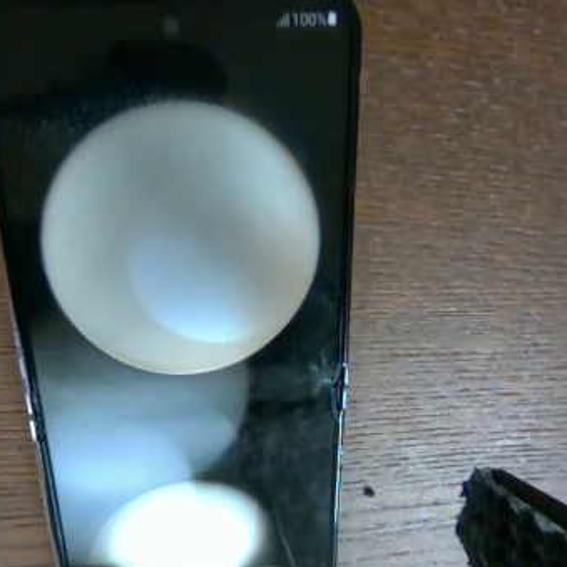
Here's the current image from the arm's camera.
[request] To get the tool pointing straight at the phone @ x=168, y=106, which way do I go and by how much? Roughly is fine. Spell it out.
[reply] Left by one centimetre and up by six centimetres
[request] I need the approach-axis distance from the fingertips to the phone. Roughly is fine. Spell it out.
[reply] Four centimetres
